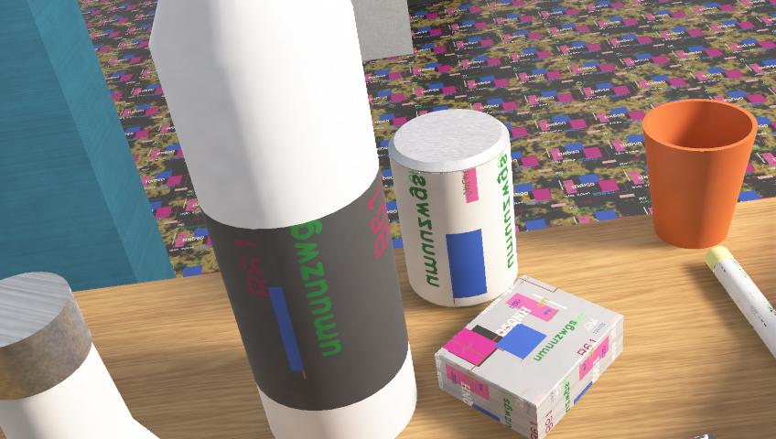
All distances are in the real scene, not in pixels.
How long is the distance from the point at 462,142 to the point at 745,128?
0.620 feet

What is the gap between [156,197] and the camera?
7.208 ft

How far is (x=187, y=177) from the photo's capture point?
226.0 cm

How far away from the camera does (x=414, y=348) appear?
0.512 meters

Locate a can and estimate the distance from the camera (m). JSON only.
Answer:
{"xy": [456, 206], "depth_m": 0.488}

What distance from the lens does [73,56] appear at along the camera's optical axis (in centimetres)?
121.2

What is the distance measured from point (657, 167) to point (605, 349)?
134 millimetres

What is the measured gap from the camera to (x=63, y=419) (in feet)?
0.702

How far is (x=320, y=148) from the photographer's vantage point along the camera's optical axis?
34.8cm

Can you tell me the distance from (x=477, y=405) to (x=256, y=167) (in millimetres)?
200

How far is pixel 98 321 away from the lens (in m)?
0.579

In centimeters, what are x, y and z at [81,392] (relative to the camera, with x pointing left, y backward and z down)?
(8.0, -21.6, 4.5)

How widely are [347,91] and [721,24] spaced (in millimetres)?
2552

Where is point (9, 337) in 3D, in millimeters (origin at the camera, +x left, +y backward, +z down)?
(91, -199, 28)

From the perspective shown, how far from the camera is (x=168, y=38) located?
32.9cm

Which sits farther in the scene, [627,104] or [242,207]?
[627,104]

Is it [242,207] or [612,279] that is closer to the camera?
[242,207]

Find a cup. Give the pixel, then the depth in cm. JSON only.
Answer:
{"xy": [696, 175], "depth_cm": 51.4}
